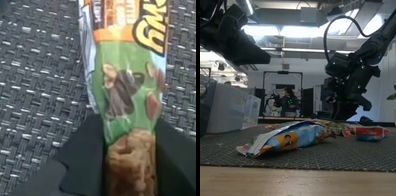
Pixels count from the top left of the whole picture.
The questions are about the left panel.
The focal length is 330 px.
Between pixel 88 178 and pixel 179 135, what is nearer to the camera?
pixel 88 178

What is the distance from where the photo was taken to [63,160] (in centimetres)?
7.4

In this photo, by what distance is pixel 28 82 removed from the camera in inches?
4.06

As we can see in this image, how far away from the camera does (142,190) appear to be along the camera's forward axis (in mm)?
89

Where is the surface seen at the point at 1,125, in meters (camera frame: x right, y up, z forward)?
(-0.030, -0.008, 0.100)

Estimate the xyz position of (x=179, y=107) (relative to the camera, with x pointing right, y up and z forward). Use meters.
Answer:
(0.026, -0.003, 0.106)

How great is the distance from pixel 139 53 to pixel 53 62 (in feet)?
0.094

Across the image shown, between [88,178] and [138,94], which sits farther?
[138,94]

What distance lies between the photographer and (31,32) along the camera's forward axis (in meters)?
0.105

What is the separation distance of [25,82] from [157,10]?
4.7cm

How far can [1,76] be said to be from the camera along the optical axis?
0.336 ft

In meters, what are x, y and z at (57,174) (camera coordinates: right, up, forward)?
(-0.008, -0.016, 0.067)

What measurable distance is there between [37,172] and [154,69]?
46 mm

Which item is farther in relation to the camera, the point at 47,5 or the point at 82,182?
the point at 47,5

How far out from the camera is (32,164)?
0.327ft

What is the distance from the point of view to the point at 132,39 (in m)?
0.094

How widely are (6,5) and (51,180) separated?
0.065 m

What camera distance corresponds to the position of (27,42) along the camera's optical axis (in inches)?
4.14

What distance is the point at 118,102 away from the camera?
9.0 cm

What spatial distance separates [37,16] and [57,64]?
0.057 feet
